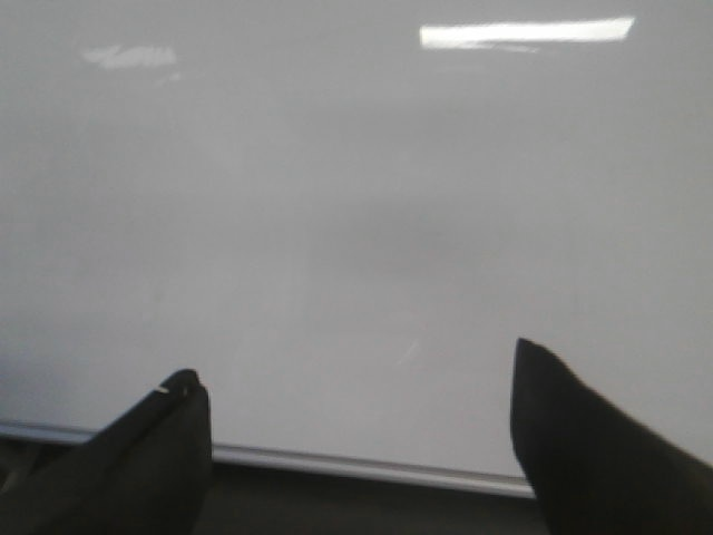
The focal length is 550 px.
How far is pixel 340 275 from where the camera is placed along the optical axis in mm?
402

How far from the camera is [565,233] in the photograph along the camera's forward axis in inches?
14.21

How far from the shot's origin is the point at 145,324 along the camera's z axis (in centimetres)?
45.2

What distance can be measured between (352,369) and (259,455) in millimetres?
126

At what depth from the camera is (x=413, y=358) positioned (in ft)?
1.356

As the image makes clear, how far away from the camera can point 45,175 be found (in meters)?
0.425

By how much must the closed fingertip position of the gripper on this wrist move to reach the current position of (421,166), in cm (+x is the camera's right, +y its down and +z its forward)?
(4.3, -9.1, 24.9)

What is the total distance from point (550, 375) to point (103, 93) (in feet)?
1.269

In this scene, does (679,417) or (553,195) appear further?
(679,417)

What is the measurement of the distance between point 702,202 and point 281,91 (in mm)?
275

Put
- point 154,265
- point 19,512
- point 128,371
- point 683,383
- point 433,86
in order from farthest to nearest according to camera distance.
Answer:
point 128,371 → point 154,265 → point 683,383 → point 433,86 → point 19,512

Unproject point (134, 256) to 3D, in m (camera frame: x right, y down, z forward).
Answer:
(-0.171, 0.002, 0.432)

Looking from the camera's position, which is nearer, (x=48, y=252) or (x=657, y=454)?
(x=657, y=454)

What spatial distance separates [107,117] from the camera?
1.311 ft

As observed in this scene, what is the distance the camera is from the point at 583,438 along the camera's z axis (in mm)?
86

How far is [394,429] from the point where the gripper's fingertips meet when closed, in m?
0.343

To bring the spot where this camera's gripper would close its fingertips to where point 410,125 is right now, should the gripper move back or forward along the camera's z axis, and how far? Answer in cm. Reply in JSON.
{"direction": "forward", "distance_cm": 24.2}

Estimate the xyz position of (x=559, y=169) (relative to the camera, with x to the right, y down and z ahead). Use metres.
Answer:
(0.131, -0.054, 0.349)

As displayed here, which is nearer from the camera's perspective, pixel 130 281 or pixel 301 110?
pixel 301 110

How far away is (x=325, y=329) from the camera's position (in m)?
0.420

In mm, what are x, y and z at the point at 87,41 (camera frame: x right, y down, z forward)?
(-185, -148, 385)

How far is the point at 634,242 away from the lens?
0.354 meters

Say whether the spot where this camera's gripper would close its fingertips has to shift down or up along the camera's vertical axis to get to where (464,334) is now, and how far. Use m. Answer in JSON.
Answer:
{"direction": "down", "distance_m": 0.026}

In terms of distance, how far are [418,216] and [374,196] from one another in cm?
3.3

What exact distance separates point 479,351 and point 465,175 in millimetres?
130

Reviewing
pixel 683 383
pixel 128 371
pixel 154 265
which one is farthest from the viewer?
pixel 128 371

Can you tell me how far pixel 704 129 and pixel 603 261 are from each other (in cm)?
9.6
